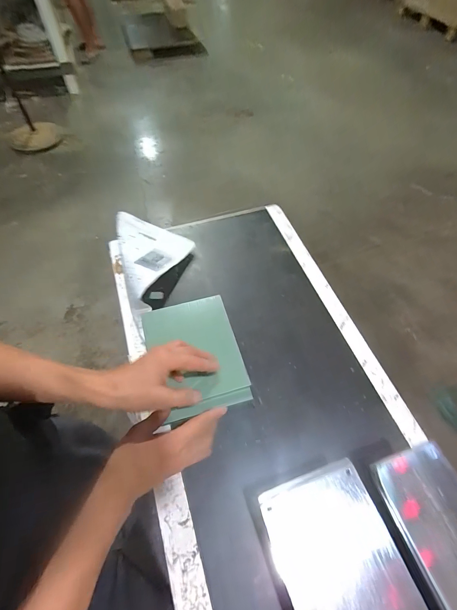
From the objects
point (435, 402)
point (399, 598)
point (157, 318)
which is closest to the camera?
point (399, 598)

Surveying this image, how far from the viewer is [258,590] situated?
0.36 meters

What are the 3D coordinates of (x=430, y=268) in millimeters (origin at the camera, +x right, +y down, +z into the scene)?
(1211, -217, 1806)

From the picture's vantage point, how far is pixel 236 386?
47.3cm

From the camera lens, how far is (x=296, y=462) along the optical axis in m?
0.44

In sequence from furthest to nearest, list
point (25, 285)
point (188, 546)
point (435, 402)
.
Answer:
1. point (25, 285)
2. point (435, 402)
3. point (188, 546)

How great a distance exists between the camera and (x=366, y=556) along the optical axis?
13.15 inches

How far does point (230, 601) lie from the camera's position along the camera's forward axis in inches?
14.19

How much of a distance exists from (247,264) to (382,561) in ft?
1.62

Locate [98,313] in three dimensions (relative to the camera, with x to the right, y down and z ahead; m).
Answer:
(-0.706, 0.043, 1.629)

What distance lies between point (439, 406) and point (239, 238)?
4.097 feet

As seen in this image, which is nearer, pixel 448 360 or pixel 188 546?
pixel 188 546

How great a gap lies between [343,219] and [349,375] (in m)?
1.69

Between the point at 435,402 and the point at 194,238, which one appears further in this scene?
the point at 435,402

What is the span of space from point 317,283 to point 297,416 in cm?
27.7

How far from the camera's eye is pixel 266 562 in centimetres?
37.2

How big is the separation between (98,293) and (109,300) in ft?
1.39

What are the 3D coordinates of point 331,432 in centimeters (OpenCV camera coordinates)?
(15.9, 19.6, 46.3)

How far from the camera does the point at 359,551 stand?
1.105 feet

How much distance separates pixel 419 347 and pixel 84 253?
2.08 m

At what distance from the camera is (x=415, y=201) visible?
78.97 inches

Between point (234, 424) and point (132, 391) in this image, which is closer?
point (132, 391)

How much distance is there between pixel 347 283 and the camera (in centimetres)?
186.9
